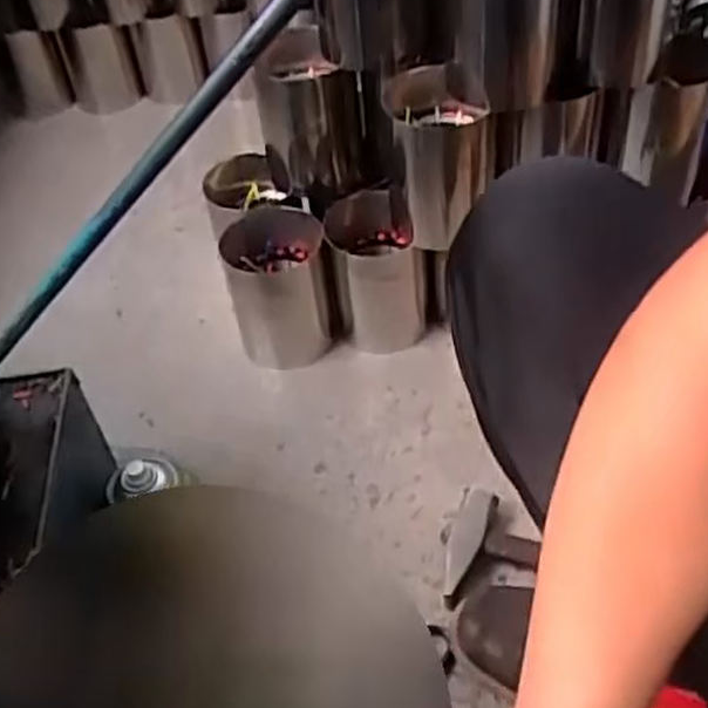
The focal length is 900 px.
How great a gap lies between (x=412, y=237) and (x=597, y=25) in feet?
1.12

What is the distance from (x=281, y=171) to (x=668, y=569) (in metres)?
0.88

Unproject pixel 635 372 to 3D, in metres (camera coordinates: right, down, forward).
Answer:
(0.129, 0.008, 0.412)

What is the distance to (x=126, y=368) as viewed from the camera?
3.745ft

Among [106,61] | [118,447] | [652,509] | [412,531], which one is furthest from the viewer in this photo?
[106,61]

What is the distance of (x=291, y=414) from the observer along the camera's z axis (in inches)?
41.55

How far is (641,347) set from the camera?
1.358 feet

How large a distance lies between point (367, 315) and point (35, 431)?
0.43 metres

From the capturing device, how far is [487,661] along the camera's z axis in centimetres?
79.8

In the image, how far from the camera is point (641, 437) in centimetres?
39.8

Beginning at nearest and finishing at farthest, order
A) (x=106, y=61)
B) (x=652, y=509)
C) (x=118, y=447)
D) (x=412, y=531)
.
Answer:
(x=652, y=509) → (x=412, y=531) → (x=118, y=447) → (x=106, y=61)

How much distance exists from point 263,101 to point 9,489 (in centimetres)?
55.0

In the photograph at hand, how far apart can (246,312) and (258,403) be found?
111mm

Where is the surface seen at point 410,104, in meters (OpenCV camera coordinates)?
(0.064, -0.279, 1.001)

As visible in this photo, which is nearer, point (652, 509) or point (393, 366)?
point (652, 509)

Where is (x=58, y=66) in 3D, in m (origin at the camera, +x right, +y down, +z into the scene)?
(-0.490, -0.476, 1.483)

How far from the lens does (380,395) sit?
3.499 ft

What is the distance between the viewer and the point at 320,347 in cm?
112.1

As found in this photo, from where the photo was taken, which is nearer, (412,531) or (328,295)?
(412,531)

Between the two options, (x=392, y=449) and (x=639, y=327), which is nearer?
(x=639, y=327)

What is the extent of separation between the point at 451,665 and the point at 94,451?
14.97 inches

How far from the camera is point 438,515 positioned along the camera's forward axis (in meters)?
0.95

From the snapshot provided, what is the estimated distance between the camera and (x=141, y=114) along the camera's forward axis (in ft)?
5.07
